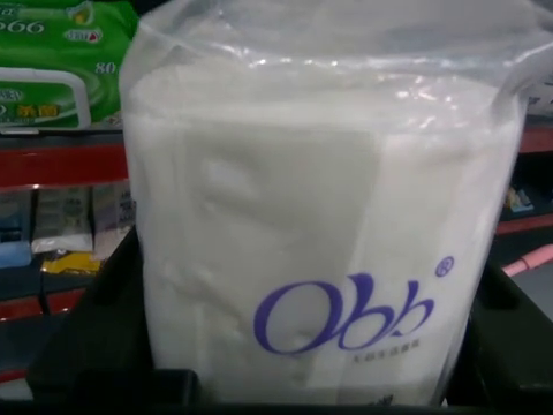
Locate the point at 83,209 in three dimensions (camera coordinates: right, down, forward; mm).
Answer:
(-367, 4, 692)

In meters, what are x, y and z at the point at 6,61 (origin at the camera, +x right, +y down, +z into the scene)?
(-0.182, -0.099, 0.243)

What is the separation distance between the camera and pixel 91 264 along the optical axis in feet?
2.20

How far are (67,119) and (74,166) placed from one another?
0.05 metres

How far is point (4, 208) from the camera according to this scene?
640mm

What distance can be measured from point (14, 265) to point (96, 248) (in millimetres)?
139

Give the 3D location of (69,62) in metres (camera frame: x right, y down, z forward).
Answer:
(-0.147, -0.103, 0.259)

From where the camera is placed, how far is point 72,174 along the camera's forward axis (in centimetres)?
34.1

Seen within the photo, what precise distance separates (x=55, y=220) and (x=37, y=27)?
0.49 m

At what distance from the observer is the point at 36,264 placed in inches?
25.55

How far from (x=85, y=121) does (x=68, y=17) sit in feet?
0.28

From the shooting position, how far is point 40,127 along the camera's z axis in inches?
12.04

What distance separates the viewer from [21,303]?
63.0 centimetres

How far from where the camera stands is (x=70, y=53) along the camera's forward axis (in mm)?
256

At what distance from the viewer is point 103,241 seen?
0.67 m

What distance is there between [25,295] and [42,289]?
0.03m

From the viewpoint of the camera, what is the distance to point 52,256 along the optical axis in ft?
2.16

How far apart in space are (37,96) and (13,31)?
0.149 feet
